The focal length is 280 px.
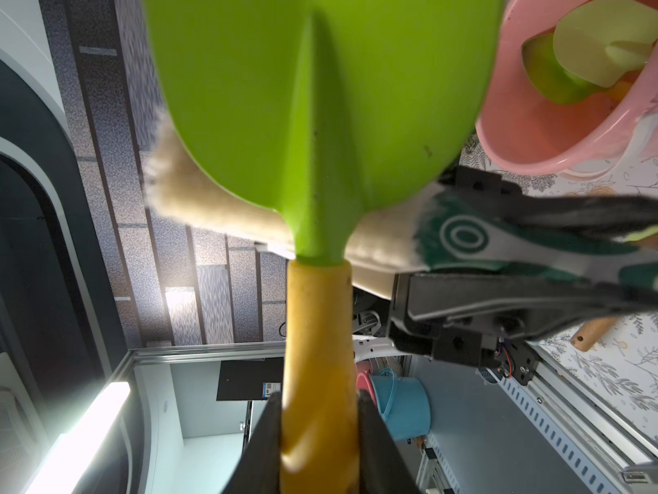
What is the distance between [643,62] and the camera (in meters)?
0.326

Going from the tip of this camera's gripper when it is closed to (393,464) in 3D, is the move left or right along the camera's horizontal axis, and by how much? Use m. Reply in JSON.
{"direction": "right", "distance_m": 0.018}

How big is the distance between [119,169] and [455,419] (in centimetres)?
103.2

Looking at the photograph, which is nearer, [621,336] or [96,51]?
[621,336]

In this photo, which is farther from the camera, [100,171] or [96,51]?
[100,171]

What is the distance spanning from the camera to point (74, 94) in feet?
1.857

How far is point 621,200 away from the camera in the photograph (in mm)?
80

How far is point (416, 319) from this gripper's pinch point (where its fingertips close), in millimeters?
65

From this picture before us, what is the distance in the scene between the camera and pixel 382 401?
2.665 ft

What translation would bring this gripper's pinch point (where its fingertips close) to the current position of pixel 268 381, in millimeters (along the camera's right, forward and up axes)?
(-214, 887, -401)

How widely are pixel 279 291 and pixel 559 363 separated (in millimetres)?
643

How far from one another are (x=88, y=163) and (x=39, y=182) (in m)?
1.618

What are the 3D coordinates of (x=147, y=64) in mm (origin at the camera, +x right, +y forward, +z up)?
(-389, 575, 363)

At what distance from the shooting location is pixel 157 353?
81.4 cm

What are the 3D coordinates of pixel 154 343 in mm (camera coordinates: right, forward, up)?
(-533, 815, -272)

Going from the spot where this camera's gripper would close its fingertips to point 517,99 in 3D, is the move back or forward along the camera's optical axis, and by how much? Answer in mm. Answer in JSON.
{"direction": "forward", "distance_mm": 302}

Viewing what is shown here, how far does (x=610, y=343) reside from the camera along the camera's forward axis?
16.05 inches

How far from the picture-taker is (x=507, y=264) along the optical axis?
4.05 inches

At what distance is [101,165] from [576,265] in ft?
2.703

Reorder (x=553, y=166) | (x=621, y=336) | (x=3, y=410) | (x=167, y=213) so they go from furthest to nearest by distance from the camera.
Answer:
1. (x=3, y=410)
2. (x=621, y=336)
3. (x=553, y=166)
4. (x=167, y=213)

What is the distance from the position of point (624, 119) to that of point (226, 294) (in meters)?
0.816

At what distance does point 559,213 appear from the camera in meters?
0.091

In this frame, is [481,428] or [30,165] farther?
[30,165]

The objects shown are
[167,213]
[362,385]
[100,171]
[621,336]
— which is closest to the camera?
[167,213]

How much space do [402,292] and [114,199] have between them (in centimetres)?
76.3

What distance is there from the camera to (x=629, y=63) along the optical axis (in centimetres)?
33.3

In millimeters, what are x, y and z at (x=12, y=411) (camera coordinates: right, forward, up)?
(-1895, 1561, -914)
